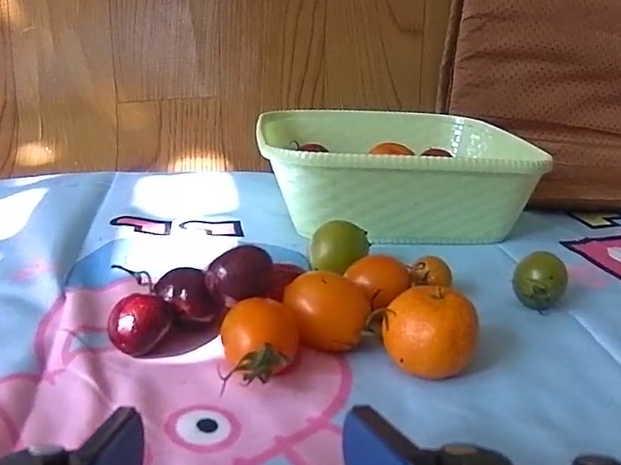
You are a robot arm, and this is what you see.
**Pushing the light green basket at column 470, row 198 leftward: does that bring it nearer the image centre?**
yes

**To push the orange at column 429, row 330 toward the green tomato at column 539, row 281, should I put my hand on the left or right side of the orange at column 429, row 330, as seen from the camera?**
left

**Suppose a caption reads 'the green tomato at column 539, row 281 appears on the right side of the orange at column 429, row 330'. Is the caption in error?**
no

